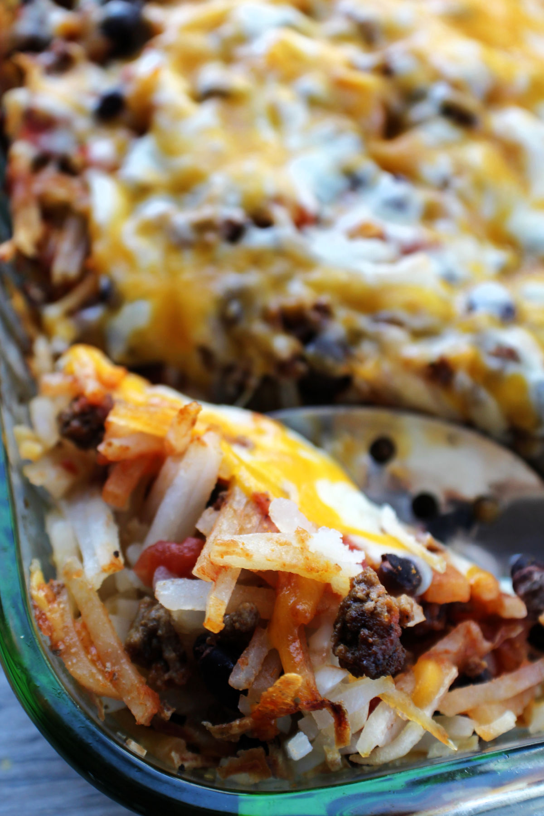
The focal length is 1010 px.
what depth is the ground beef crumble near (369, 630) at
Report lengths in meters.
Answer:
0.152 meters
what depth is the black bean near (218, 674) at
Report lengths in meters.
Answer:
0.157 meters
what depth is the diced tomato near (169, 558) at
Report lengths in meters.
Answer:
0.166 meters
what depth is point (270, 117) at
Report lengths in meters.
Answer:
0.242 meters
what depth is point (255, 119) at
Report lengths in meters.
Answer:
0.241 meters
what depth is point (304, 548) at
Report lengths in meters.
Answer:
0.155 meters
